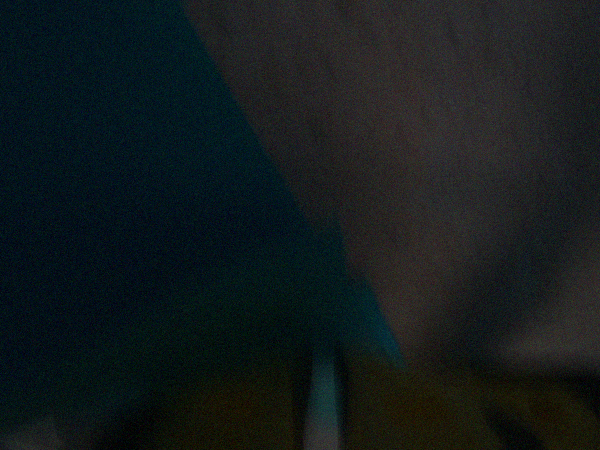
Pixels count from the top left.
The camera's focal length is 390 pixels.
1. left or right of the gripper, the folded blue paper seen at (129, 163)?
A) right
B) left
B
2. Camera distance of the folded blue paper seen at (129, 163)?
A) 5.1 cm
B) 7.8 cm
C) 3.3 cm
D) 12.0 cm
A
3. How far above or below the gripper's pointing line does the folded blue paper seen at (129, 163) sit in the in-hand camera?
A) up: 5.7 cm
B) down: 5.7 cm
A
